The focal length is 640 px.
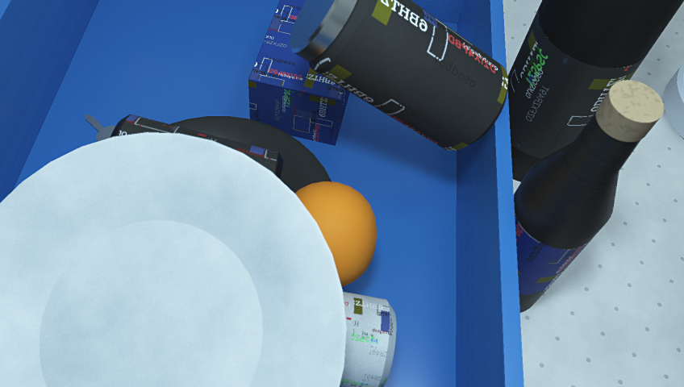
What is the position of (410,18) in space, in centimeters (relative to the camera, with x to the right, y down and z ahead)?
(4.6, -11.7, 42.8)

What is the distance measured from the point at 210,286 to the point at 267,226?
0.050 m

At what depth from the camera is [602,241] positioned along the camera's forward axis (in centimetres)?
57.0

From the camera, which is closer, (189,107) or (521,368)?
(521,368)

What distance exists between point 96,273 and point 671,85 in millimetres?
577

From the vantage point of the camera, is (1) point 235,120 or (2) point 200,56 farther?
(2) point 200,56

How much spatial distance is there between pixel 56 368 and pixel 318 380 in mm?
160

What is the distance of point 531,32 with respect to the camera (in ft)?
1.638

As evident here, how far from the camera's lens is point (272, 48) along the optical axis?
56.3 centimetres

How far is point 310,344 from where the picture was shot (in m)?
0.360

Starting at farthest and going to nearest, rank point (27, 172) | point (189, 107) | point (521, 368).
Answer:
point (189, 107) → point (27, 172) → point (521, 368)

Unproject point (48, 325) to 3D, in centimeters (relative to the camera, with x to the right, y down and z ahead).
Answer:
(-17.7, 8.0, 38.7)

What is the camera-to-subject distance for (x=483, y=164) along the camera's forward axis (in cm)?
49.2

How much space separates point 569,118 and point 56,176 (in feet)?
1.252

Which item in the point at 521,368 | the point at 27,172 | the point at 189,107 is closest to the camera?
the point at 521,368

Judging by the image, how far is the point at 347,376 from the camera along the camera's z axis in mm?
416

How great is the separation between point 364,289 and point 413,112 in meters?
0.153

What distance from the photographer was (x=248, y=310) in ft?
1.245

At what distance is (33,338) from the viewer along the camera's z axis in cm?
38.5

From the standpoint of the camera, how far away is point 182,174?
391mm

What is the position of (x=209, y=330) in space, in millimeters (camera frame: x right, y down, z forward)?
(-78, 81, 379)

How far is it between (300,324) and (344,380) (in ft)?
0.246
